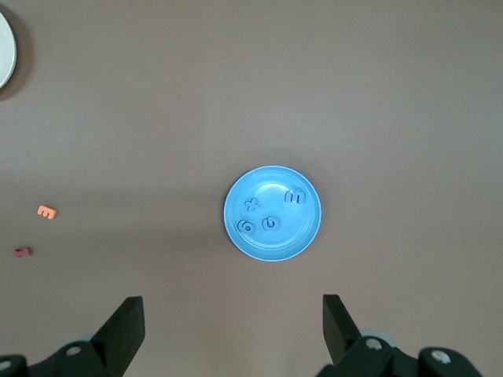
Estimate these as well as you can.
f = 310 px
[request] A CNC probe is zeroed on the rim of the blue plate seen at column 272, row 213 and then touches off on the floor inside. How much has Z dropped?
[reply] 2 cm
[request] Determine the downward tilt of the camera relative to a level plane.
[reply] 84°
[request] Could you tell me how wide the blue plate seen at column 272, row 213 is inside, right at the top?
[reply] 19 cm
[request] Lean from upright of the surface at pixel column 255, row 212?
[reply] 89°
